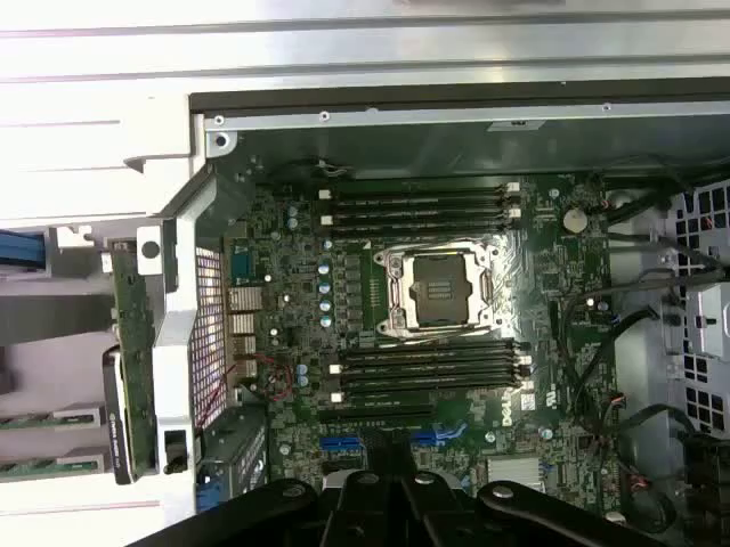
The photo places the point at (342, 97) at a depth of 0.214 metres.
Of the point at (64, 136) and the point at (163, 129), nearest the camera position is the point at (163, 129).
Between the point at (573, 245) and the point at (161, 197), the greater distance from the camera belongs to the point at (573, 245).
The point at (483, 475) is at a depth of 0.359 metres.
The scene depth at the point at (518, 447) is 0.361 metres.
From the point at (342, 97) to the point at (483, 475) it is 0.304 metres.
